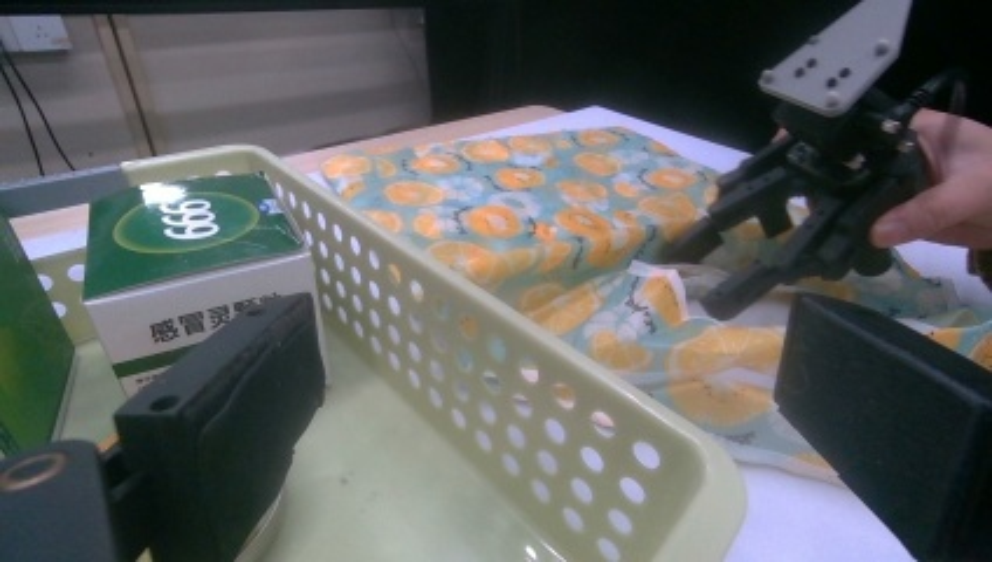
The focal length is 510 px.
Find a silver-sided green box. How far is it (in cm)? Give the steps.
Position in the image: (197, 251)
Edges: (89, 312), (279, 206)
Apparent size = √((279 − 89)² + (312 − 206)²) = 218 px
Real size ≈ 8.3 cm
Depth = focal length × real size / apparent size = 510 × 8.3 / 218 = 19.4 cm
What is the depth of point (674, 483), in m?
0.136
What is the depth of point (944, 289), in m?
0.344
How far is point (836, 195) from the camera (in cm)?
25.9
